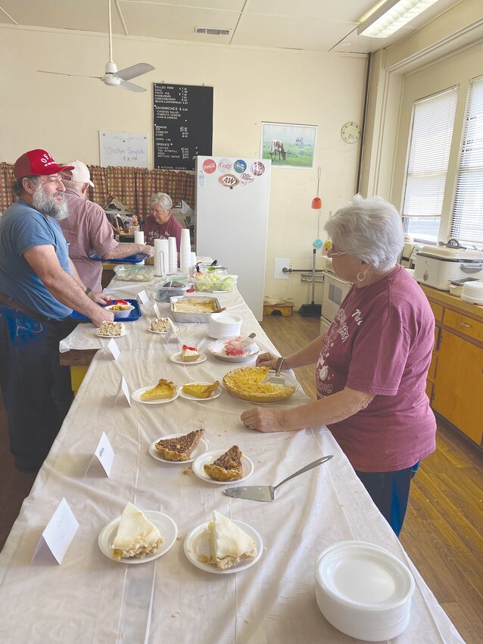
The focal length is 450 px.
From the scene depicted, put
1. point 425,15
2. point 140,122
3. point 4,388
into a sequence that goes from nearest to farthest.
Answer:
point 4,388 → point 425,15 → point 140,122

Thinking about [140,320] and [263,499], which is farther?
[140,320]

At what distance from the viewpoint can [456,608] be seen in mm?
1721

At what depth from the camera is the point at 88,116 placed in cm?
532

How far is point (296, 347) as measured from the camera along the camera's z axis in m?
4.79

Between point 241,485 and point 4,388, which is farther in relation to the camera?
point 4,388

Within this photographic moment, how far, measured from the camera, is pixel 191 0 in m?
4.17

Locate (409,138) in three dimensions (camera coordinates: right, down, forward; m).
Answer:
(1.90, -2.07, 5.09)

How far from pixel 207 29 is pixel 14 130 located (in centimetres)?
248

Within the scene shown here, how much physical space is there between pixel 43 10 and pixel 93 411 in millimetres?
4891

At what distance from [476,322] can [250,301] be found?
3.21 m

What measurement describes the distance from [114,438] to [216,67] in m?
5.32

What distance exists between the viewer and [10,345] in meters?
2.23

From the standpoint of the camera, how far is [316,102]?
5645mm

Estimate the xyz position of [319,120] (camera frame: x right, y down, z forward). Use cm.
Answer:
(98, -254, 569)

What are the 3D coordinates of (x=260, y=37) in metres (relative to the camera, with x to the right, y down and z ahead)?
(0.22, -3.20, 5.09)

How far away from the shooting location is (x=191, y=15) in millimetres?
4516

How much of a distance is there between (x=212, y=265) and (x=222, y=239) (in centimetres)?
154

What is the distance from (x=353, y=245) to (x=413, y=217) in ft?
13.6

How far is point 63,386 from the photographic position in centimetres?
240

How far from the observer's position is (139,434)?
4.17 feet

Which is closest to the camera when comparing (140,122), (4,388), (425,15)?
(4,388)

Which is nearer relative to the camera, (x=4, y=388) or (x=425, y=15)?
(x=4, y=388)
